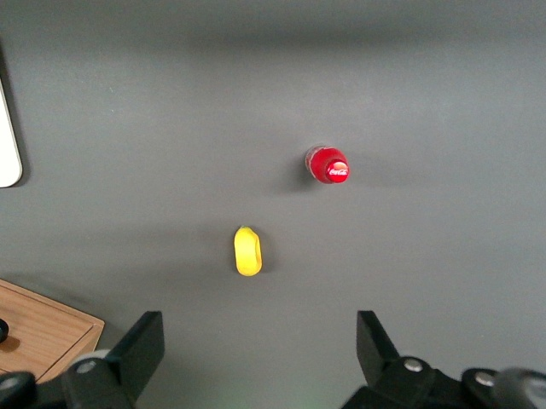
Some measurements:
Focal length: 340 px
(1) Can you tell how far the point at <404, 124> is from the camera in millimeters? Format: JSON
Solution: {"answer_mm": 563}
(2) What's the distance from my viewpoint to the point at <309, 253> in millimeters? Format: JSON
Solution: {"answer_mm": 609}
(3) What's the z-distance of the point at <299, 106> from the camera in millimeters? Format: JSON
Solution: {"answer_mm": 552}
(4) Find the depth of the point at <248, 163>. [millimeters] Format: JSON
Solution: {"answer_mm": 567}
